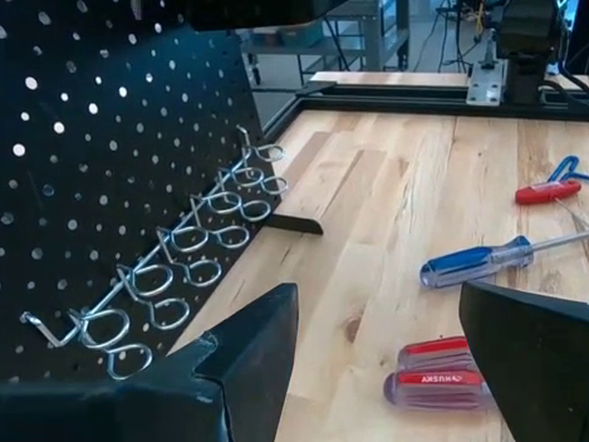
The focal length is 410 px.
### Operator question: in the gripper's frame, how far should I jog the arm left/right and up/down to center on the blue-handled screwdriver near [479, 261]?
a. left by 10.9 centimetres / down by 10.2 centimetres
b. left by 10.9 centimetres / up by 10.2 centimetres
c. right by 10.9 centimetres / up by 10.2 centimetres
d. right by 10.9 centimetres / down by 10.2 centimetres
d

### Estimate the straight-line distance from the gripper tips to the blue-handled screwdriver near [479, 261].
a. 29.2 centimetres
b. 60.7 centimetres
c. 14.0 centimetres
a

